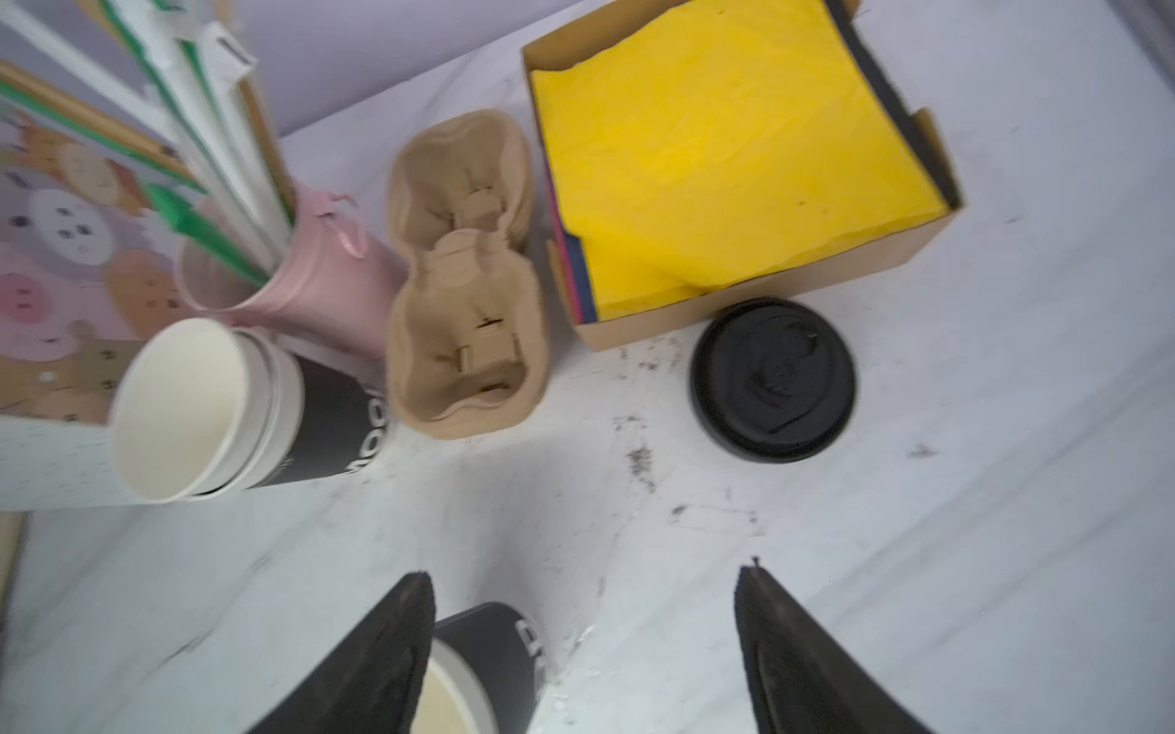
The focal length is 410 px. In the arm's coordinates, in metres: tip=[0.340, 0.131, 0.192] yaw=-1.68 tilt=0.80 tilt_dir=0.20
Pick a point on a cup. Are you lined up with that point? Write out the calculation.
Cup: at (190, 404)
Spot straight below the gripper: (661, 523)
Gap right in the image ≈ -0.252 m
Gap up in the image ≈ 0.065 m
Image right, in the arm's axes = (cos(yaw), sin(yaw)) = (cos(-1.68), sin(-1.68)) = (-0.109, -0.994)
Image up, in the arm's axes = (-sin(yaw), cos(yaw)) = (0.994, -0.109)
Move = gap right * image right + gap up * image up = -0.252 * (-0.109, -0.994) + 0.065 * (0.994, -0.109) = (0.092, 0.243) m
Goal = tip + move = (0.340, 0.131) + (0.092, 0.243) = (0.432, 0.374) m
Length of the move = sqrt(0.092^2 + 0.243^2) = 0.260 m
Lined up (within 0.02 m)? 0.260 >= 0.02, so no
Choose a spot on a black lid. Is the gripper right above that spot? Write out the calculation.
Black lid: at (773, 378)
Spot straight below the gripper: (661, 523)
Gap right in the image ≈ 0.067 m
Gap up in the image ≈ 0.073 m
Image right, in the arm's axes = (cos(yaw), sin(yaw)) = (cos(-1.68), sin(-1.68)) = (-0.109, -0.994)
Image up, in the arm's axes = (-sin(yaw), cos(yaw)) = (0.994, -0.109)
Move = gap right * image right + gap up * image up = 0.067 * (-0.109, -0.994) + 0.073 * (0.994, -0.109) = (0.065, -0.075) m
Goal = tip + move = (0.340, 0.131) + (0.065, -0.075) = (0.405, 0.056) m
Length of the move = sqrt(0.065^2 + (-0.075)^2) = 0.099 m
Lined up (within 0.02 m)? 0.099 >= 0.02, so no
